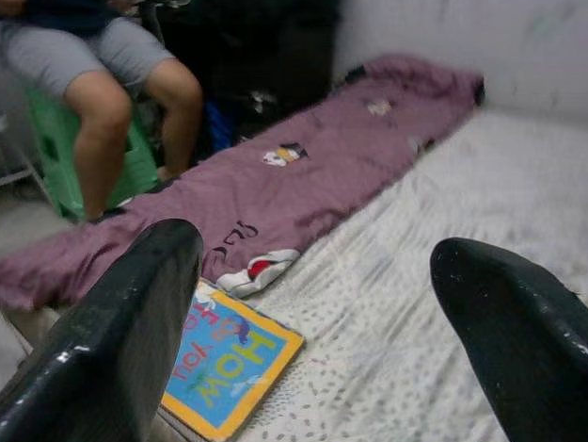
What is the depth value of the point at (13, 30)? 992 mm.
Could you work out the distance between the colourful book at (232, 359) and the point at (183, 291)? 419 mm.
How far away does the colourful book at (232, 359) sit from the point where this was shot? 474 mm.
Camera distance of the point at (240, 163)? 921 mm.
I'd like to know the distance between the point at (264, 141) and the point at (23, 286). 667 mm.
Give the 3D distance separating the point at (407, 246) and the point at (378, 138). 435 mm.
